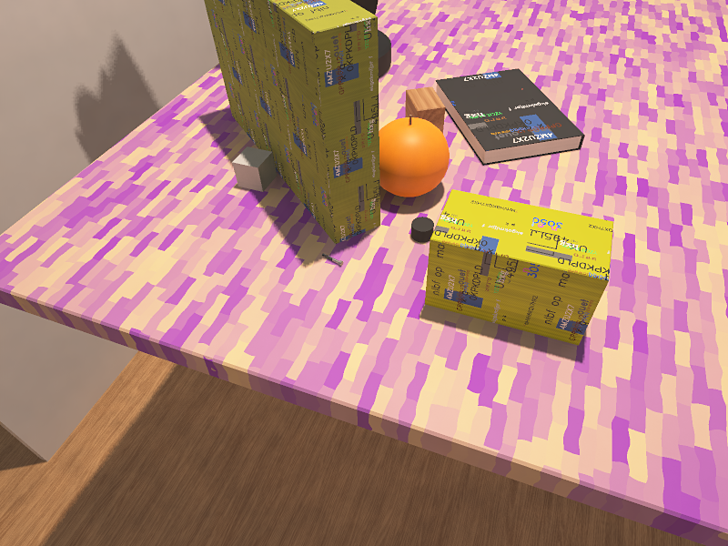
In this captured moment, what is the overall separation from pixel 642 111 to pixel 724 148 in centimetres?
10.7

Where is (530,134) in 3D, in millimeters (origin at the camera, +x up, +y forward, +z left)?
(160, 583, -193)

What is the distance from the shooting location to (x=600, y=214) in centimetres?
51.3

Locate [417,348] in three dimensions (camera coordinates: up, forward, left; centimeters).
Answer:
(-6.1, 40.9, -4.3)

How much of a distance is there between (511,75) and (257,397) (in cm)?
80.6

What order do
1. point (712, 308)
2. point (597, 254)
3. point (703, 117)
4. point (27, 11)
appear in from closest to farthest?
point (597, 254) < point (712, 308) < point (703, 117) < point (27, 11)

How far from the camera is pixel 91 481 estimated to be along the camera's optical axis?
98.6cm

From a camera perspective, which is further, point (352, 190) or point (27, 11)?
point (27, 11)

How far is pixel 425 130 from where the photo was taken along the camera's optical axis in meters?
0.495

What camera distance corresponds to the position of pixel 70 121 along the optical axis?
880 mm

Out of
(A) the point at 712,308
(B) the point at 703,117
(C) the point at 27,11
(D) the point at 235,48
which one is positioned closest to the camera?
(A) the point at 712,308

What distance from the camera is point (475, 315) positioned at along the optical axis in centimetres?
42.4

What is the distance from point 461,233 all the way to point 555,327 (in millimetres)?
107

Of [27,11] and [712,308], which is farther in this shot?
[27,11]

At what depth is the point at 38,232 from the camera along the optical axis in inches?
20.61

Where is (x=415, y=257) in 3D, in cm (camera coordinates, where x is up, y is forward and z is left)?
(1.5, 48.0, -4.9)

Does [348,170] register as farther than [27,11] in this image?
No

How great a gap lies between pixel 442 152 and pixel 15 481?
1.048 m

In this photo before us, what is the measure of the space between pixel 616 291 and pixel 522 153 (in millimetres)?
210

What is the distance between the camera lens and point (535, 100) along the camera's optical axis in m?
0.636

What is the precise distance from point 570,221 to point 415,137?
0.566 feet

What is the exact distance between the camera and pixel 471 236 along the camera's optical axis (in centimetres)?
38.4

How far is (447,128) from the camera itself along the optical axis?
63.5 centimetres
